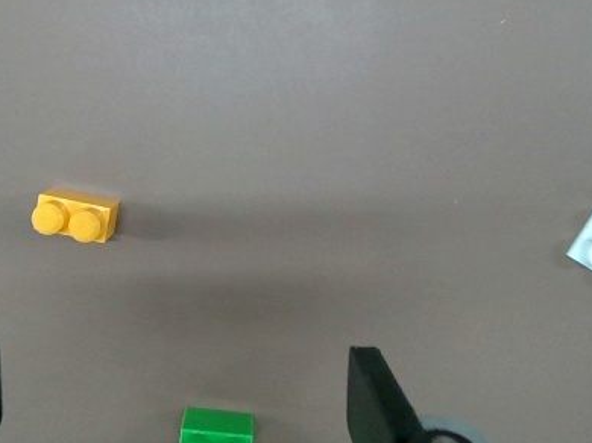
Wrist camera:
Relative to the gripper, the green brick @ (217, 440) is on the right.
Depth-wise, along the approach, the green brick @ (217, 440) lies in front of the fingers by 31.6 centimeters.
